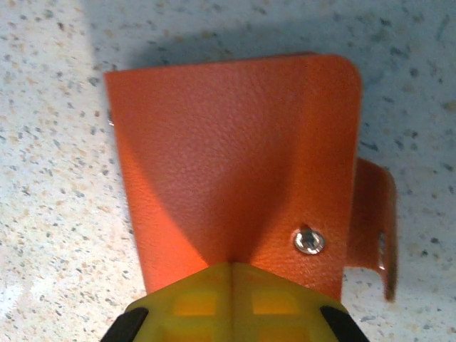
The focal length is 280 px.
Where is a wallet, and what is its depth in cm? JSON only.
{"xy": [236, 149], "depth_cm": 7.5}
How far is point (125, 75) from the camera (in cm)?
7.6
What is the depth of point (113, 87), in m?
0.079
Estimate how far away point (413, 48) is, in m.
0.075
